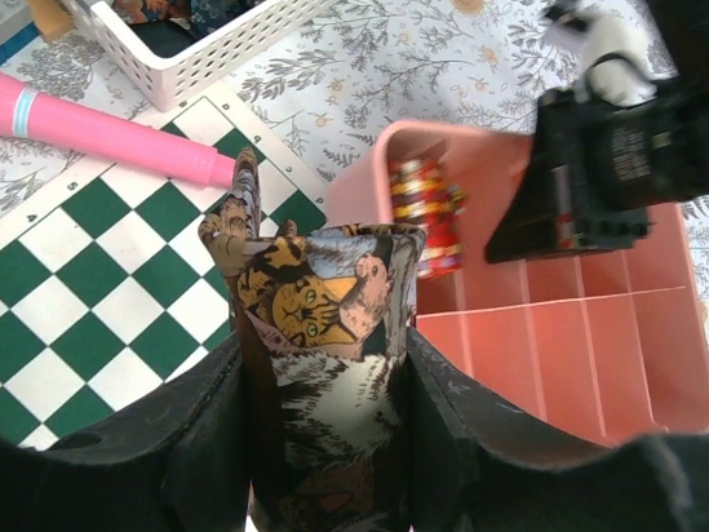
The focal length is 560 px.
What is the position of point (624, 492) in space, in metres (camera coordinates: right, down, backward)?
(0.018, 0.015, -0.037)

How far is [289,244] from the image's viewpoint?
0.097 metres

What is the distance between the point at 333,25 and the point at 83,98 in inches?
9.31

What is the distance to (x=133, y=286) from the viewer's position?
0.408 metres

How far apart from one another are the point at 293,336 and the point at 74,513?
2.27 inches

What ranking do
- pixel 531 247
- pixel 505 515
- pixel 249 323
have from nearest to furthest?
pixel 505 515, pixel 249 323, pixel 531 247

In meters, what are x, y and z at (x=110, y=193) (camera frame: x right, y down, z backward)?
(-0.187, -0.056, -0.419)

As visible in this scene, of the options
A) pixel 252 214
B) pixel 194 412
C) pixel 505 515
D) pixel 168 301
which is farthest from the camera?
pixel 168 301

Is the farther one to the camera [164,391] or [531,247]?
[531,247]

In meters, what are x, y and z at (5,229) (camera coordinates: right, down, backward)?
(-0.251, -0.027, -0.389)

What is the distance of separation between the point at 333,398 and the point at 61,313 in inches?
13.80

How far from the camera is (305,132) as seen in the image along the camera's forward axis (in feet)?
1.593

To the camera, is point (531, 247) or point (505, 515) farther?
point (531, 247)

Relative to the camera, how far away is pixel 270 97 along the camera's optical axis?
0.484 meters

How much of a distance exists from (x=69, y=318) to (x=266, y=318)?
344 millimetres

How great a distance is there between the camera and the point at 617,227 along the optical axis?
337 millimetres

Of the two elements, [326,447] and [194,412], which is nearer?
[194,412]

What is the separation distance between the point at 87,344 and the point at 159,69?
0.198 meters

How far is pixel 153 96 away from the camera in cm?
42.7

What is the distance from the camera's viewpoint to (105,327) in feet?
1.294

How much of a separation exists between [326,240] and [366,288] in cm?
1.2

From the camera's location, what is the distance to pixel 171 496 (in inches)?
2.39

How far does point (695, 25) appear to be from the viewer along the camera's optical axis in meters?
0.242
